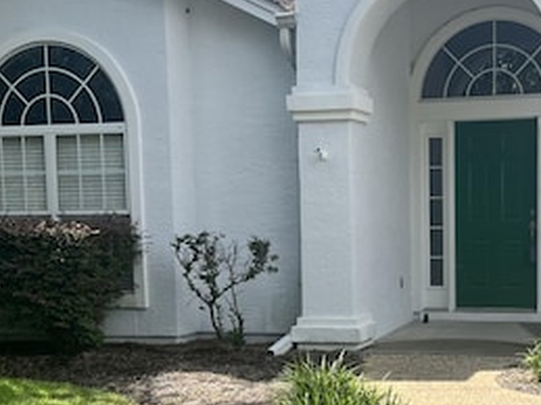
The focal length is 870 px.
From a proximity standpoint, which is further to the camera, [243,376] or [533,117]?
[533,117]

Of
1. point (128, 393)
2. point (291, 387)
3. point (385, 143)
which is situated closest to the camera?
point (291, 387)

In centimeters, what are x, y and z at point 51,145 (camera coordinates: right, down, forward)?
(-249, -64, 1068)

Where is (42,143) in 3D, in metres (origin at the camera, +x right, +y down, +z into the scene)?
(-2.60, -0.66, 10.75)

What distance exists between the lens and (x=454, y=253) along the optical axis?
10.7 metres

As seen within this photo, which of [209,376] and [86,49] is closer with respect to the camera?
[209,376]

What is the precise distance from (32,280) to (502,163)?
5478 millimetres

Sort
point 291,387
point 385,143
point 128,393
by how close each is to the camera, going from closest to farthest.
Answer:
point 291,387 < point 128,393 < point 385,143

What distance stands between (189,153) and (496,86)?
12.4ft

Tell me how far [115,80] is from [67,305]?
271 cm

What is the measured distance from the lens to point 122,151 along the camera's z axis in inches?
408

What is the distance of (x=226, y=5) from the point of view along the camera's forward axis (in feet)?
33.8

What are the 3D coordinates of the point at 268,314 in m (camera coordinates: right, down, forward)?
(-0.02, 1.29, 10.10)

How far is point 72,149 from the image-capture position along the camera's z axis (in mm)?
10631

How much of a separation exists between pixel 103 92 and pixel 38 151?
1.09 m

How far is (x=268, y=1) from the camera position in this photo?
9.90 meters

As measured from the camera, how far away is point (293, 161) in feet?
32.9

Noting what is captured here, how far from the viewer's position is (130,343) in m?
9.95

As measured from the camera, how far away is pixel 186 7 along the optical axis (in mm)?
10485

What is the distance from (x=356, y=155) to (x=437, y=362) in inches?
92.4

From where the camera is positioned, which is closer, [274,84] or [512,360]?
[512,360]

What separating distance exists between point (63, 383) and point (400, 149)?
4.85 meters

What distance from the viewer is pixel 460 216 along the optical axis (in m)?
10.7
